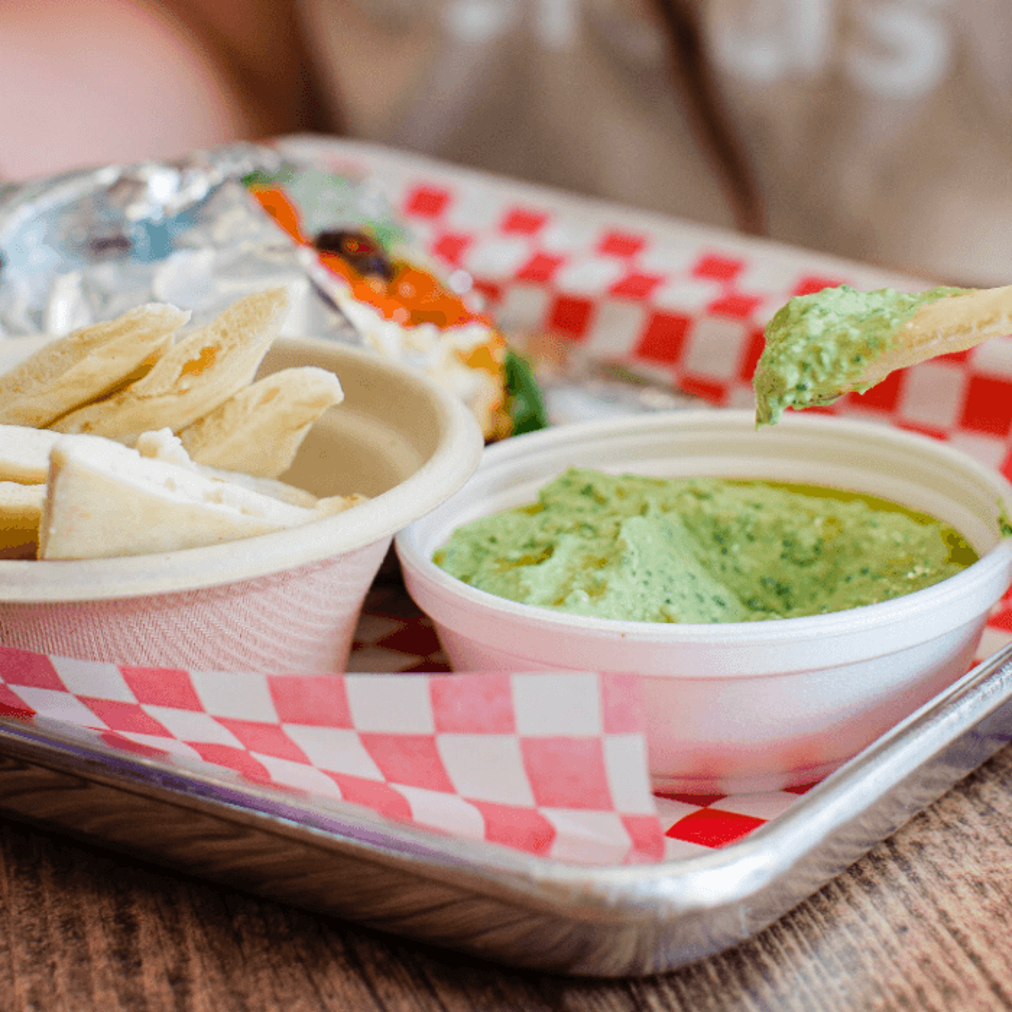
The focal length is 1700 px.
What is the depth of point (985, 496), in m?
0.348
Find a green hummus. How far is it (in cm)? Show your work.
Location: (700, 551)
Edge pixels: (440, 551), (973, 555)
Size in pixels = sqrt((973 - 440)^2 + (555 - 551)^2) = 533 px
Physical size: about 10.7 cm
Depth = focal length * physical size / size in pixels = 1700 * 10.7 / 533 = 34.1 cm
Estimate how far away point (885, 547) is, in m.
0.338
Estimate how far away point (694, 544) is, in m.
0.342
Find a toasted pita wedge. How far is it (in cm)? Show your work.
Location: (145, 505)
Edge pixels: (46, 496), (330, 511)
Size in pixels = sqrt((330 - 46)^2 + (511 - 496)^2) = 284 px
Physical size: about 4.7 cm
Depth = focal length * physical size / size in pixels = 1700 * 4.7 / 284 = 28.1 cm
